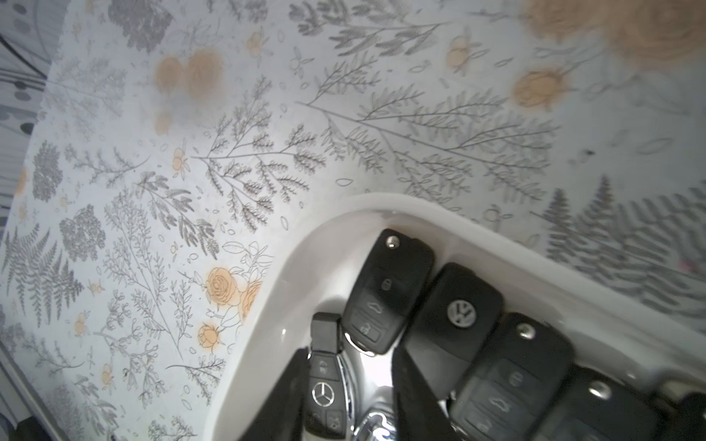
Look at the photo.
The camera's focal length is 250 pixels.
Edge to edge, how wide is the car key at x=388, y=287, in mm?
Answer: 34
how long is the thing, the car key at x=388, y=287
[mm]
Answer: 65
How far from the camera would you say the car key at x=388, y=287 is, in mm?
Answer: 133
